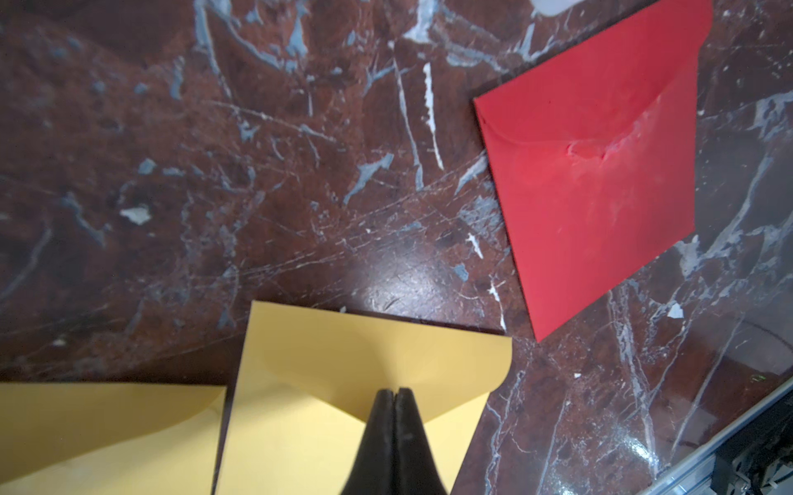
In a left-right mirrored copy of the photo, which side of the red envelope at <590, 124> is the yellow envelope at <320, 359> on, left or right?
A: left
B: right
B

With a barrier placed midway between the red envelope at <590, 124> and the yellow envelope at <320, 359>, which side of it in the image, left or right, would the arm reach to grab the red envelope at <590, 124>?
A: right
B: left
A

